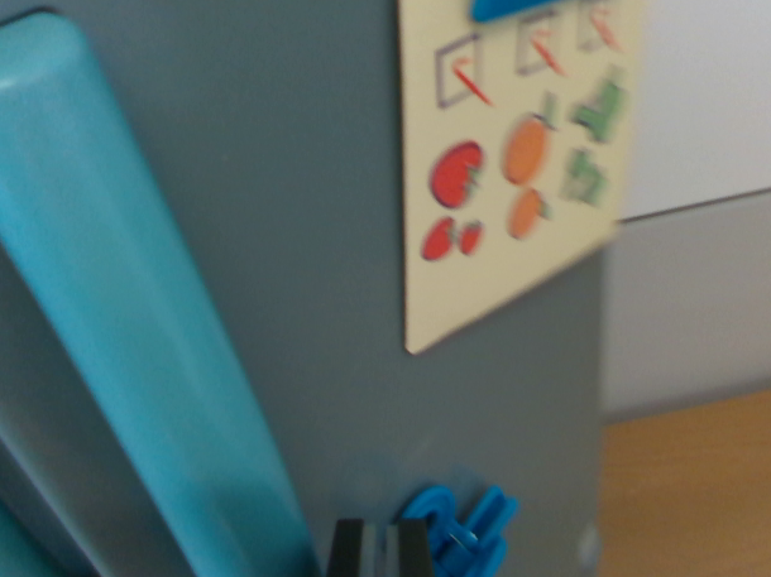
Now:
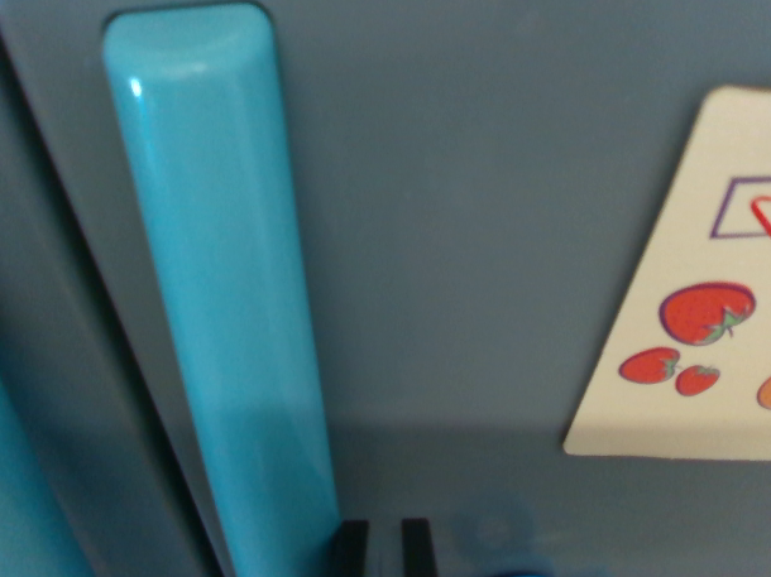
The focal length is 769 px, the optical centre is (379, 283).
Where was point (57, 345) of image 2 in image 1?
out of view
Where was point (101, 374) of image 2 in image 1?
out of view
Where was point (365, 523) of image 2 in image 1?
on the gripper
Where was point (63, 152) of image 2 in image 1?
out of view
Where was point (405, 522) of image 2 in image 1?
on the gripper
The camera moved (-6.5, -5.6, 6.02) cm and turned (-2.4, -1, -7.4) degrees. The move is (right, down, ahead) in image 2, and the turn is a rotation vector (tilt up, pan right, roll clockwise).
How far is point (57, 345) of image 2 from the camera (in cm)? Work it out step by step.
Same point in image 1: out of view, so can't triangulate
Depth ≈ 13.5 cm
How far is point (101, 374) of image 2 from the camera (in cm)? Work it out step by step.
Same point in image 1: out of view, so can't triangulate
Depth ≈ 14.0 cm
